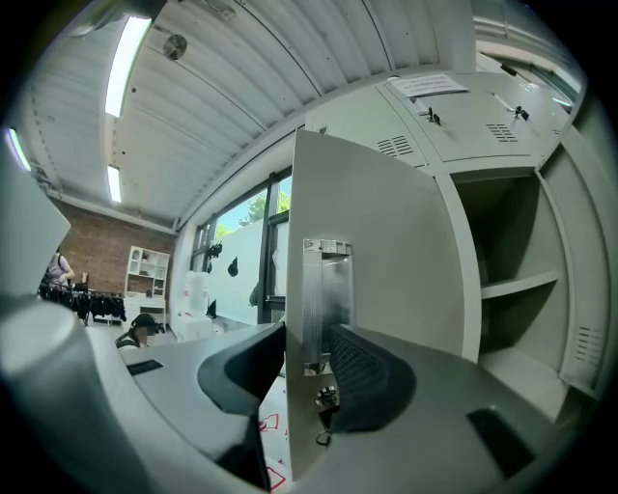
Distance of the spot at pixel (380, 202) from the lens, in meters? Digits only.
0.138
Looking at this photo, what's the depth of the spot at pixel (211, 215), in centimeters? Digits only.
271.9
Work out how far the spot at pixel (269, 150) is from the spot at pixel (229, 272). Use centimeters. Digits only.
167.2
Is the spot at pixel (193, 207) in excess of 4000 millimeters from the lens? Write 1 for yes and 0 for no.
0
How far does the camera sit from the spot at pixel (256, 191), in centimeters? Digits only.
195.5
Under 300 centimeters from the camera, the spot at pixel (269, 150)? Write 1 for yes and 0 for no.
1
